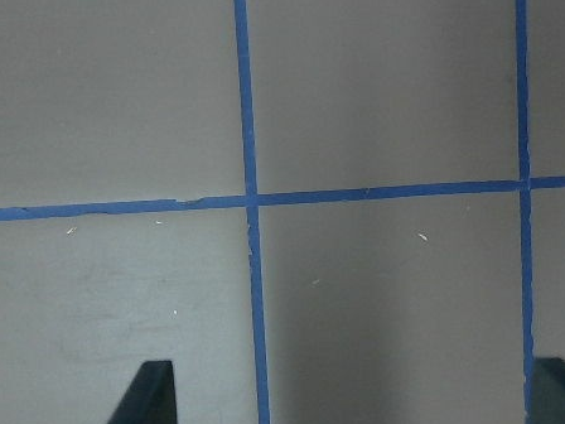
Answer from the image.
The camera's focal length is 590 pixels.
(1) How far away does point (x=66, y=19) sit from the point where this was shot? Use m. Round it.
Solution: 0.50 m
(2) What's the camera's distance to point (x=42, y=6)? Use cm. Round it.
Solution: 50 cm
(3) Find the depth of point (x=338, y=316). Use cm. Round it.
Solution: 52 cm
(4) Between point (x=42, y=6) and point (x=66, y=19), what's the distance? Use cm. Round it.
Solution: 2 cm
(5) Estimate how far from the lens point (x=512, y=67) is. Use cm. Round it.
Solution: 51 cm
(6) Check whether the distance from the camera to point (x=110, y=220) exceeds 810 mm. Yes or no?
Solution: No
